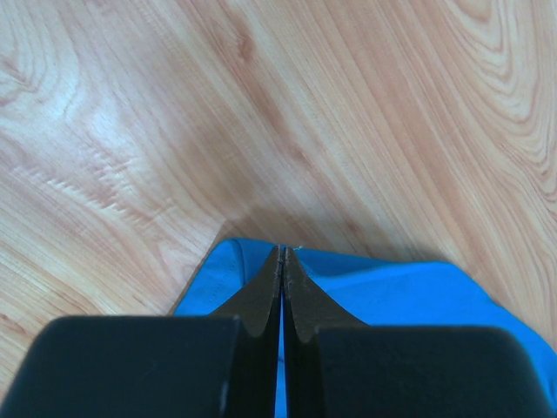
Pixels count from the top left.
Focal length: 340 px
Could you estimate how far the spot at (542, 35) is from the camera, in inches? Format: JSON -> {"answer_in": 7.5}
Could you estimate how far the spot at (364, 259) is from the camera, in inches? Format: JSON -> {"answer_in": 8.1}
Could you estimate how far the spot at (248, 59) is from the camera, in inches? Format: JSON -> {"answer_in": 6.1}
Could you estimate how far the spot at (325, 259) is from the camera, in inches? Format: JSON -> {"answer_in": 7.7}
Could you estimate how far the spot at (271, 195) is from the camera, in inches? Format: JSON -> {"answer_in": 7.0}
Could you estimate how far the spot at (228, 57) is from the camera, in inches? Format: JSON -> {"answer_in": 6.0}
